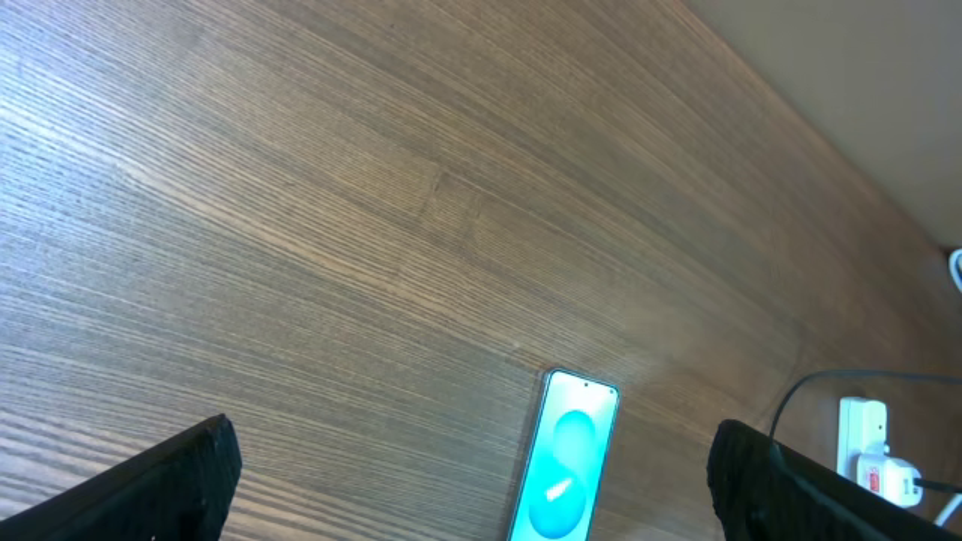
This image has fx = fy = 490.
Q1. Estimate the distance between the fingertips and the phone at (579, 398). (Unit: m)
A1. 0.295

